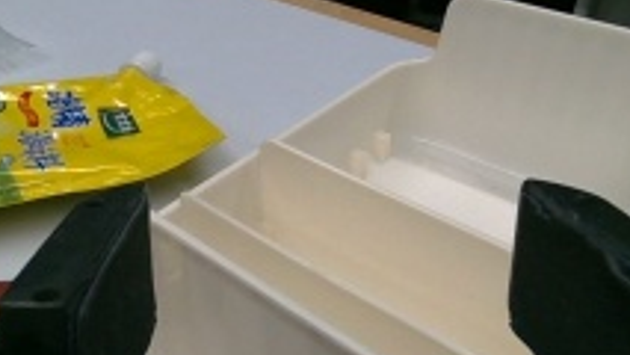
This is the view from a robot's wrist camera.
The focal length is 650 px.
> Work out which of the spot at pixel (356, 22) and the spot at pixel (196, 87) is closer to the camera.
the spot at pixel (196, 87)
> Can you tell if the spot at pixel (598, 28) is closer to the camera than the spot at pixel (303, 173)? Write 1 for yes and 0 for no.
0
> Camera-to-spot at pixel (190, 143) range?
13.5 in
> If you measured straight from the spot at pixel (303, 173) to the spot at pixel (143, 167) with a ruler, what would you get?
4.0 in
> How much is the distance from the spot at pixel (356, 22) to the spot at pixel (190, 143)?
10.9 in
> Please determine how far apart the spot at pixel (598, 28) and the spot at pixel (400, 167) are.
4.7 in
